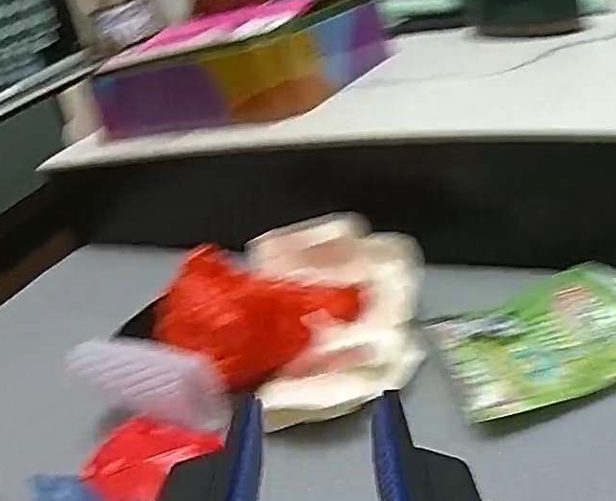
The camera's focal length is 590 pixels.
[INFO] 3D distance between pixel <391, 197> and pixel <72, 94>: 1420 millimeters
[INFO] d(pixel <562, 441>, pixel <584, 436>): 11 millimeters
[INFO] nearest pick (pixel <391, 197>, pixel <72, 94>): Pixel <391, 197>
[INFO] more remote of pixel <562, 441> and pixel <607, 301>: Pixel <607, 301>
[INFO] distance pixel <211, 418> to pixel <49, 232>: 1478 millimeters
